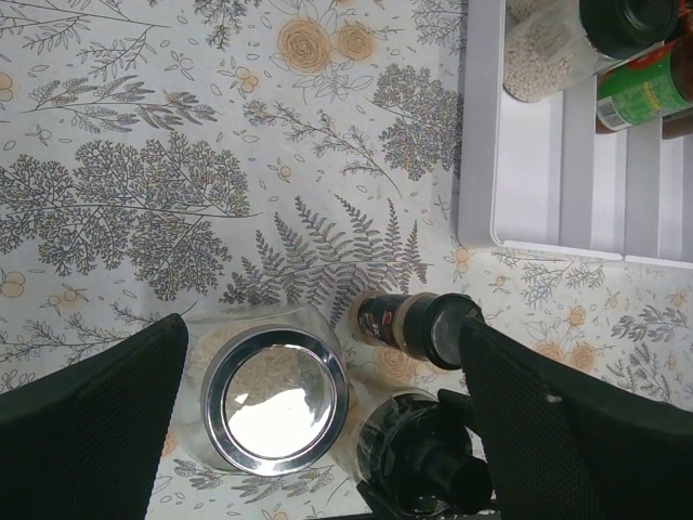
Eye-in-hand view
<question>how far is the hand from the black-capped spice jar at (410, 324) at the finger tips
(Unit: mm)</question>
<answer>118 millimeters</answer>
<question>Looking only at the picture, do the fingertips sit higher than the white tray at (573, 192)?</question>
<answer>no</answer>
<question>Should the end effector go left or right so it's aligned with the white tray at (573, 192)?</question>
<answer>right</answer>
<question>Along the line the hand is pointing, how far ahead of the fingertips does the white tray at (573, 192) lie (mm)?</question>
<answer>222 millimeters</answer>
